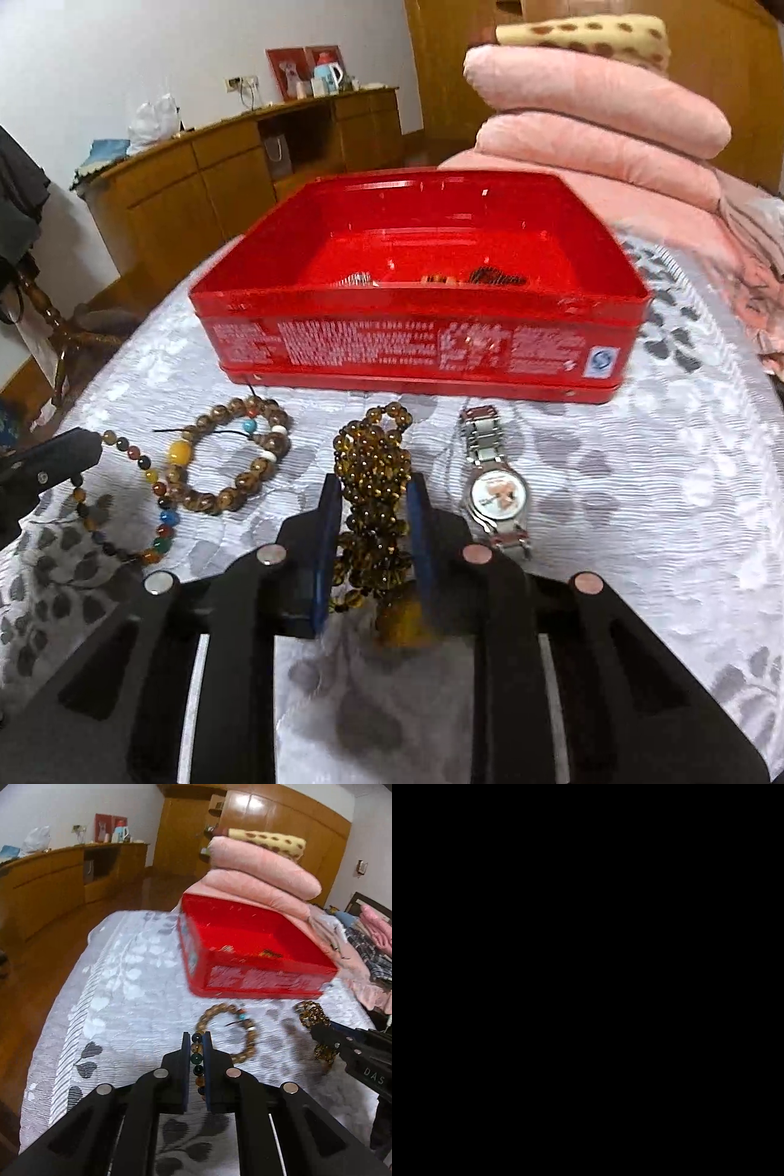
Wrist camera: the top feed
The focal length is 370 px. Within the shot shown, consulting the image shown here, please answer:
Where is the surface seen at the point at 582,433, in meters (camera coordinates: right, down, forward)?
(0.099, 0.021, 0.174)

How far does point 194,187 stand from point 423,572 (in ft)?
5.599

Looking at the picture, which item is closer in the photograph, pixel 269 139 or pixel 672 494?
pixel 672 494

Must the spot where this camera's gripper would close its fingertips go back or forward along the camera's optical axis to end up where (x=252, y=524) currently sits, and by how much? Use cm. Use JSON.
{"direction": "forward", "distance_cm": 2.9}

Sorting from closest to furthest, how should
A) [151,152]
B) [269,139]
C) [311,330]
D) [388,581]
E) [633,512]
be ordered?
[388,581] → [633,512] → [311,330] → [151,152] → [269,139]

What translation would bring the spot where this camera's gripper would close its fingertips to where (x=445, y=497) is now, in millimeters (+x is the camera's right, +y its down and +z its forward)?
(29, 9, 32)

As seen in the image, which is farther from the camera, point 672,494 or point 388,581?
point 672,494

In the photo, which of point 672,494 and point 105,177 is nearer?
point 672,494

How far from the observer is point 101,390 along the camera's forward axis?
24.3 cm

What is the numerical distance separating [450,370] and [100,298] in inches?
76.41

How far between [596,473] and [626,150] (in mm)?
825

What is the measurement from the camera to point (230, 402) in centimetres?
20.2

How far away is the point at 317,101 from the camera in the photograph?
1.560 m

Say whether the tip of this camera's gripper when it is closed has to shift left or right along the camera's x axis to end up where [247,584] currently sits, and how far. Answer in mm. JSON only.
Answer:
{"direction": "left", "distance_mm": 24}

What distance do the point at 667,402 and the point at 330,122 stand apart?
7.585 ft

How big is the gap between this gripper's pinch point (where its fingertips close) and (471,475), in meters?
0.051

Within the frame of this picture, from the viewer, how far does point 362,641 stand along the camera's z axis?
12.0 cm

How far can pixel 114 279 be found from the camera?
4.695 ft

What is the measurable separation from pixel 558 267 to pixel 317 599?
31.2 centimetres

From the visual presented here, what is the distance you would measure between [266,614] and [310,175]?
2.102 metres

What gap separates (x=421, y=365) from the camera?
0.609 ft

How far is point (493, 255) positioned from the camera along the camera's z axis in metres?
0.308

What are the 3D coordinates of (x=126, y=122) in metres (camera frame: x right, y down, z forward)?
(-1.269, -1.326, 1.084)

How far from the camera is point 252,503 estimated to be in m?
0.166

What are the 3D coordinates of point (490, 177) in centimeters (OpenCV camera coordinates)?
(9.4, -20.1, 30.0)

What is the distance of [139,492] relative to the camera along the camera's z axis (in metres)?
0.173

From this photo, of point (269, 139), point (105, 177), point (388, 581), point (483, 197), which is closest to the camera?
point (388, 581)
